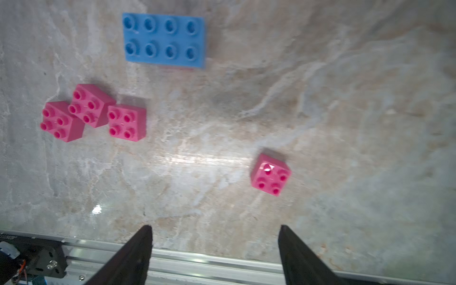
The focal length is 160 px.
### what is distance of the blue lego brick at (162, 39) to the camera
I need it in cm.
12.4

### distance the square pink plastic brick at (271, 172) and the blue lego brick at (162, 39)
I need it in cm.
14.8

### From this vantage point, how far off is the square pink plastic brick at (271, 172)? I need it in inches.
6.4

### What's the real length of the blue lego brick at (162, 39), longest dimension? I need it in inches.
2.6

